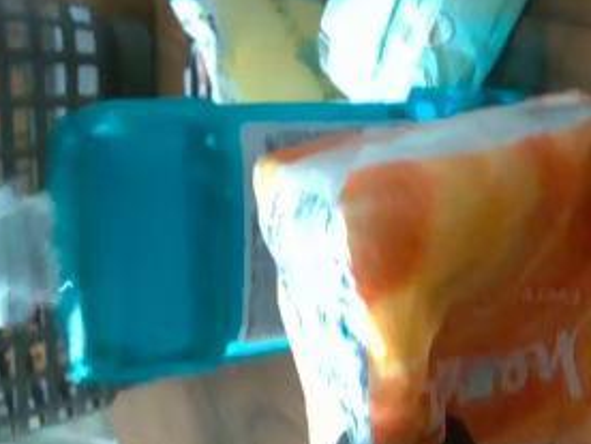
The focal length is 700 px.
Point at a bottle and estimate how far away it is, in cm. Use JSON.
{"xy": [127, 247], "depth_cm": 15.9}
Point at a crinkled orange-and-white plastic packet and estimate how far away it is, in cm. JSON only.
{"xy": [465, 230], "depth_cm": 8.6}
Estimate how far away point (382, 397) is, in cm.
8.1
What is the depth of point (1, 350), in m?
0.527
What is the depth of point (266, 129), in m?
0.167
